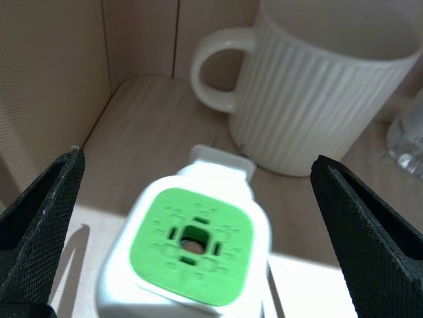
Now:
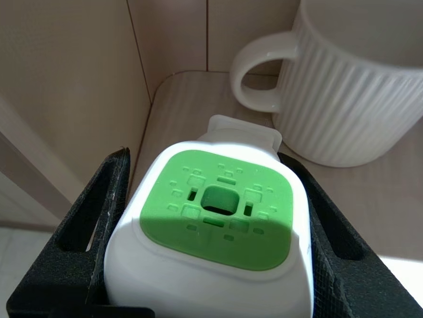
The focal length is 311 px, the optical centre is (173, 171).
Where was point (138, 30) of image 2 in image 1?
[107, 12]
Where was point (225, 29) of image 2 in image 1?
[193, 34]
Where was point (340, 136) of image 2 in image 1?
[290, 136]
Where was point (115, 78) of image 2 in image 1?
[72, 41]
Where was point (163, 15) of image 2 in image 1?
[136, 8]
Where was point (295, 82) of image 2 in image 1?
[251, 77]
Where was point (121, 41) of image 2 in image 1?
[86, 10]
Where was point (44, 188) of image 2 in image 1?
out of view
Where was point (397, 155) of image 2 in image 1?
hidden
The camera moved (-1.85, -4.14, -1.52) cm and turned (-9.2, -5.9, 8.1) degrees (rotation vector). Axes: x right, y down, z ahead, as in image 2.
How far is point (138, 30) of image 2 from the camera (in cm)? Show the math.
Same point in image 1: (107, 12)
Lens distortion: small
Corrected for the turn = (107, 12) rotated by (9.2, 5.9, -8.1) degrees = (108, -43)
Parallax in y = -43 - 30 = -73 px
Pixels from centre = -43 - 171 = -214 px
Depth = (focal length * move down - pixels from centre * move ahead) / parallax = (311 * (-4.14) - (-214) * (-1.52)) / (-73) = (-1287.54 - 325.28) / (-73) = -1612.82 / (-73) = 22.1 cm
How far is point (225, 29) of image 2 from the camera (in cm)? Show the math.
Same point in image 1: (193, 34)
Lens distortion: small
Corrected for the turn = (193, 34) rotated by (9.2, 5.9, -8.1) degrees = (203, -36)
Parallax in y = -36 - 29 = -65 px
Pixels from centre = -36 - 171 = -207 px
Depth = (focal length * move down - pixels from centre * move ahead) / parallax = (311 * (-4.14) - (-207) * (-1.52)) / (-65) = (-1287.54 - 314.64) / (-65) = -1602.18 / (-65) = 24.6 cm
